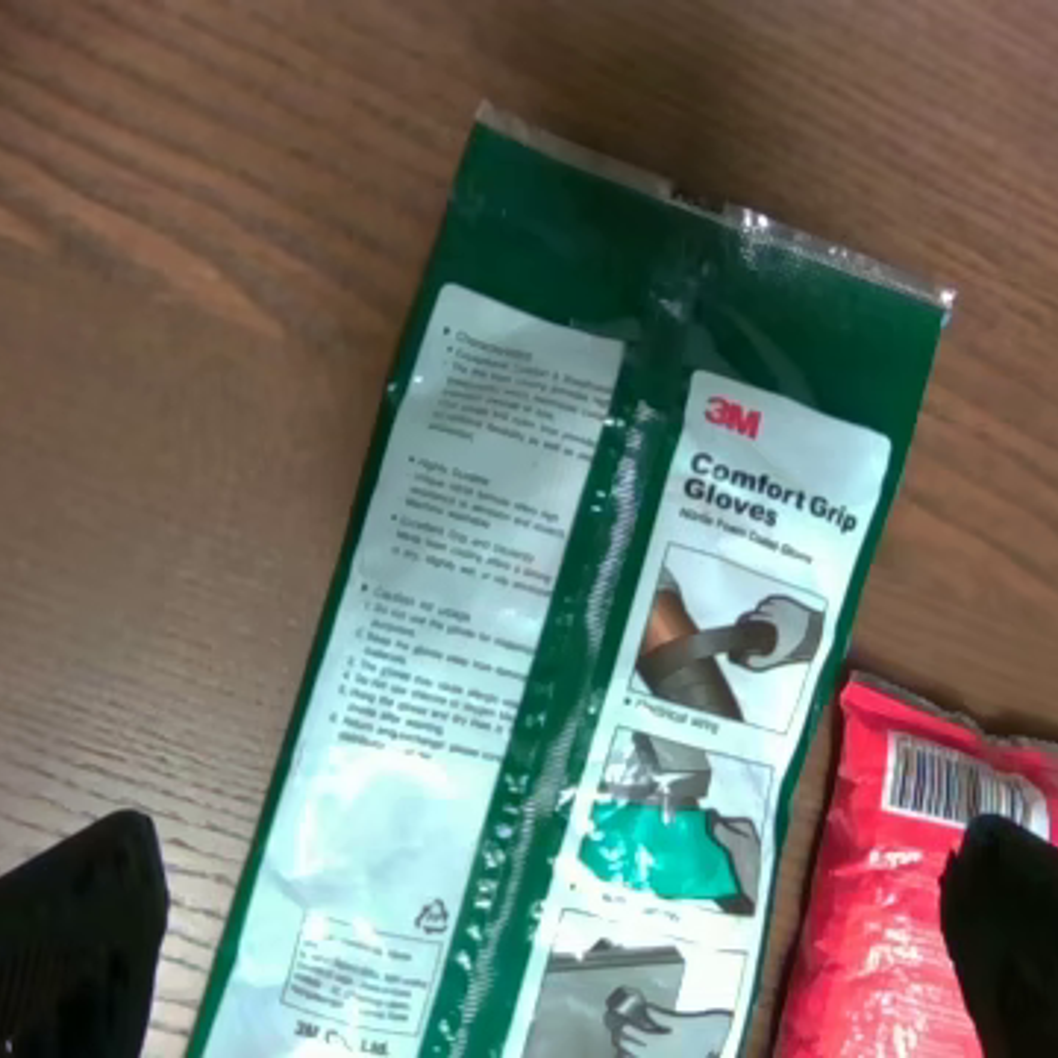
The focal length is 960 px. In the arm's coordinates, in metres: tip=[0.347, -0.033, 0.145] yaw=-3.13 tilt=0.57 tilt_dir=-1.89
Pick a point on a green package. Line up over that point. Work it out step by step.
Green package: at (653, 386)
Going straight down, the gripper lands at: (424, 713)
Gap right in the picture ≈ 0.056 m
Gap up in the picture ≈ 0.083 m
Picture right, in the arm's axes = (cos(yaw), sin(yaw)) = (cos(-3.13), sin(-3.13)) = (-1.000, -0.012)
Picture up, in the arm's axes = (-sin(yaw), cos(yaw)) = (0.012, -1.000)
Move = gap right × picture right + gap up × picture up = 0.056 × (-1.000, -0.012) + 0.083 × (0.012, -1.000) = (-0.055, -0.084) m
Target = tip + move = (0.347, -0.033) + (-0.055, -0.084) = (0.292, -0.117) m
Distance to move = √((-0.055)² + (-0.084)²) = 0.100 m
Lined up before moving (within 0.02 m)? 0.100 ≥ 0.02, so no
